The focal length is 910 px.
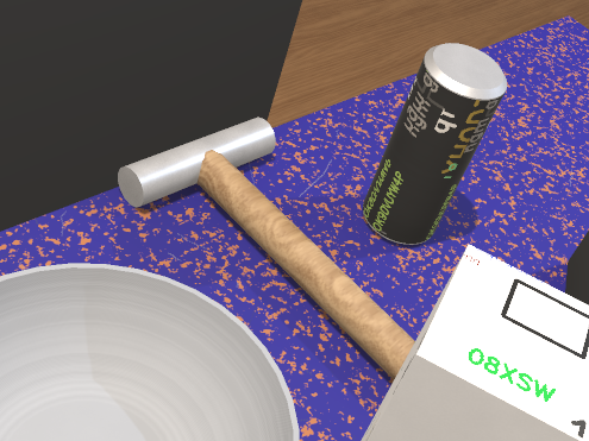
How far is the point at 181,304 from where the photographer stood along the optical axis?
1.582 feet

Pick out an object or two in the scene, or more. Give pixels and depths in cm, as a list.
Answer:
- hammer [268, 228]: 56.1 cm
- can [433, 142]: 54.8 cm

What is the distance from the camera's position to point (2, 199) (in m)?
1.076

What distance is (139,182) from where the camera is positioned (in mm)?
560

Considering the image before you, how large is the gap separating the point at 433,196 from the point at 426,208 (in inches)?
0.43

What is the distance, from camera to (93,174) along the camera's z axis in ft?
3.803

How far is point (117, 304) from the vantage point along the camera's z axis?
0.483m

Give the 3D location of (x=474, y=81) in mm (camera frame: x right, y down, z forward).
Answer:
(105, -82, 528)

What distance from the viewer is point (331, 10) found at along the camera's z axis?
248.8cm

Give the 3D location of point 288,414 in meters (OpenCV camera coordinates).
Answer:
(-0.003, 0.093, 0.442)

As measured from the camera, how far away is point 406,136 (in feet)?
1.837

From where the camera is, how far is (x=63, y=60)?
99.1cm
